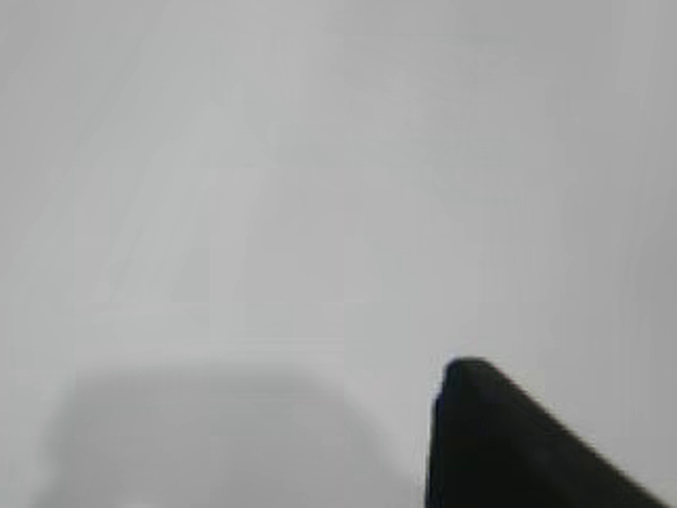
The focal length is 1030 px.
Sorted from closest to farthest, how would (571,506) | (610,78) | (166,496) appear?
(571,506) < (166,496) < (610,78)

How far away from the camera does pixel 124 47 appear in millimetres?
329

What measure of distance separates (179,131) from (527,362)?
0.408 ft

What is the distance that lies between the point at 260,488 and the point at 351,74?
0.452 ft

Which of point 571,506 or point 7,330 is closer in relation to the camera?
point 571,506

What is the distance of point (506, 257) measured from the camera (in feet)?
1.024

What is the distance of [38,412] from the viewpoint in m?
0.273

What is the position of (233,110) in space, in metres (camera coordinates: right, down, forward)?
(-0.033, -0.046, 0.324)

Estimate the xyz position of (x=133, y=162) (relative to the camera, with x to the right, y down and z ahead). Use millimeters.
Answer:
(-63, -28, 311)

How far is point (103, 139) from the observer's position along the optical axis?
313 mm

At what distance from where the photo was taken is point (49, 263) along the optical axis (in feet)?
0.958

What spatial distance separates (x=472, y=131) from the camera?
33.1cm

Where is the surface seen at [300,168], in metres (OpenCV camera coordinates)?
(-0.012, -0.026, 0.317)

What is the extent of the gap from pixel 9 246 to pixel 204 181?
0.202 feet

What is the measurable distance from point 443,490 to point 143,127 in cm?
22.1

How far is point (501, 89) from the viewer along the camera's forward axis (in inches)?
13.38

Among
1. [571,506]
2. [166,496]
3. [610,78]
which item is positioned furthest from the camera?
[610,78]

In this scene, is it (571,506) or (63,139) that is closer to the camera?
(571,506)

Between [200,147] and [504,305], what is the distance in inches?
4.03

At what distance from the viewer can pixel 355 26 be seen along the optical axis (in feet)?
1.130

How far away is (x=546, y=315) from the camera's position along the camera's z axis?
1.002 ft

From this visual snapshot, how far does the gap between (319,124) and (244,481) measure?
11.5cm

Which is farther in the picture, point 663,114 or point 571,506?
point 663,114
